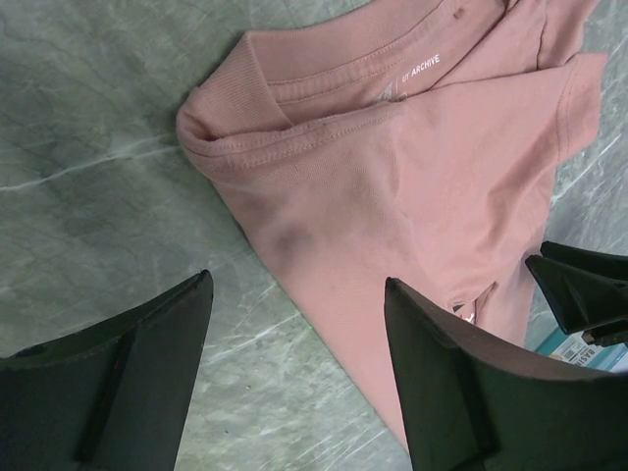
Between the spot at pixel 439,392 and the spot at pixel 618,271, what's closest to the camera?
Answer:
spot at pixel 439,392
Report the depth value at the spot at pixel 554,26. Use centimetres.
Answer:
21
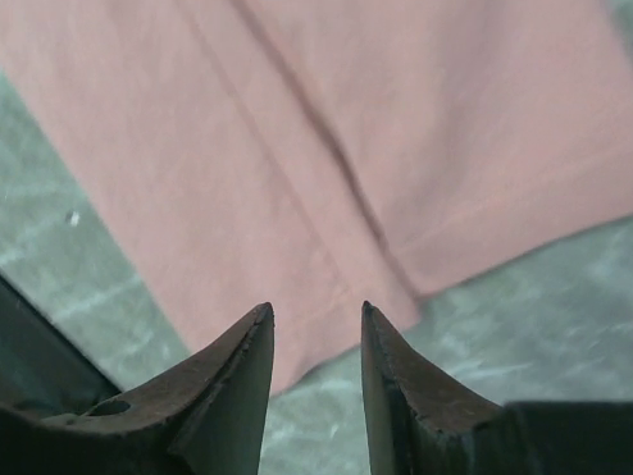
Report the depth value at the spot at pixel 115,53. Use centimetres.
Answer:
24
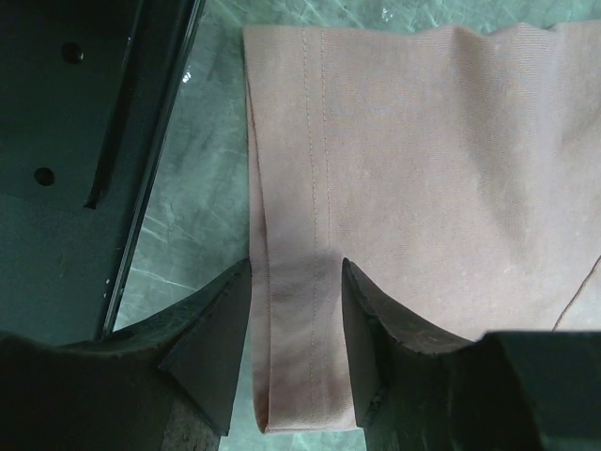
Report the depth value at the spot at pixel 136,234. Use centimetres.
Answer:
14
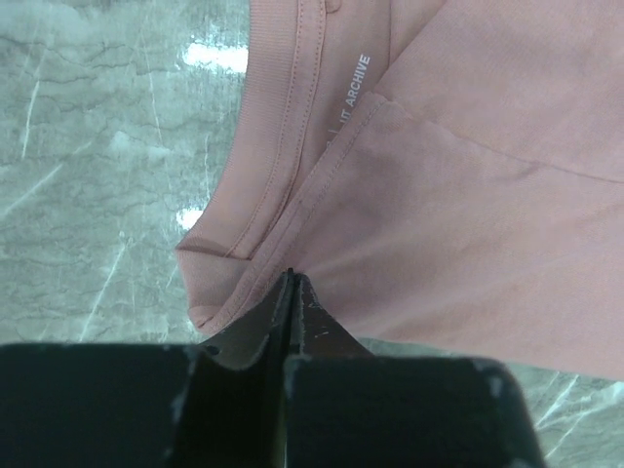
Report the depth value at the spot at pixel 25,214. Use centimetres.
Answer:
16
